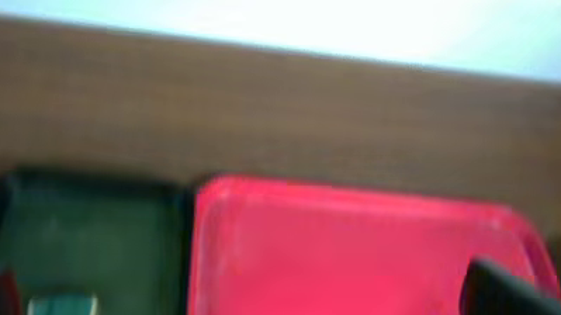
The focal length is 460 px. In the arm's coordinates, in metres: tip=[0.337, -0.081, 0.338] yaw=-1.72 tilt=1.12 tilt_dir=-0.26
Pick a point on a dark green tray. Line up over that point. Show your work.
Dark green tray: pixel (87, 234)
Spot straight below the gripper: below the picture
Error right in the picture ≈ -0.078 m
Error up in the picture ≈ 0.150 m
Picture right, in the arm's axes = (cos(yaw), sin(yaw)) = (cos(-1.72), sin(-1.72)) = (-0.149, -0.989)
Picture up, in the arm's axes = (-sin(yaw), cos(yaw)) = (0.989, -0.149)
Move = error right × picture right + error up × picture up = -0.078 × (-0.149, -0.989) + 0.150 × (0.989, -0.149) = (0.160, 0.055) m
Target = tip + move = (0.337, -0.081) + (0.160, 0.055) = (0.497, -0.026) m
Length of the move = √(0.160² + 0.055²) = 0.169 m
Lined up to begin with (within 0.02 m)? 0.169 ≥ 0.02, so no
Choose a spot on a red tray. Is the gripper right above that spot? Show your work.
Red tray: pixel (331, 265)
Spot straight below the gripper: below the picture
Error right in the picture ≈ 0.169 m
Error up in the picture ≈ 0.141 m
Picture right, in the arm's axes = (cos(yaw), sin(yaw)) = (cos(-1.72), sin(-1.72)) = (-0.149, -0.989)
Picture up, in the arm's axes = (-sin(yaw), cos(yaw)) = (0.989, -0.149)
Move = error right × picture right + error up × picture up = 0.169 × (-0.149, -0.989) + 0.141 × (0.989, -0.149) = (0.114, -0.188) m
Target = tip + move = (0.337, -0.081) + (0.114, -0.188) = (0.451, -0.269) m
Length of the move = √(0.114² + (-0.188)²) = 0.220 m
Lined up (within 0.02 m)? 0.220 ≥ 0.02, so no
